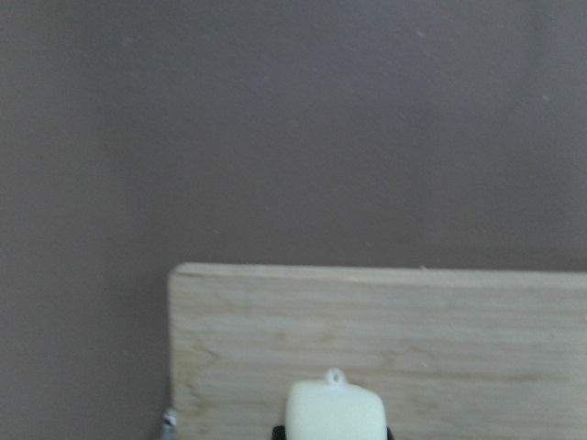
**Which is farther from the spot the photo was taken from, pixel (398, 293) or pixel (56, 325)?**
pixel (56, 325)

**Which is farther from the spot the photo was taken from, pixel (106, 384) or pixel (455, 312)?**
pixel (106, 384)

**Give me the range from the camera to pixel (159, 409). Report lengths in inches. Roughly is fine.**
8 inches

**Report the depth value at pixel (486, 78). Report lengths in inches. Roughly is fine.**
7 inches

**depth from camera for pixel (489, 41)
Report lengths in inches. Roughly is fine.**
7 inches

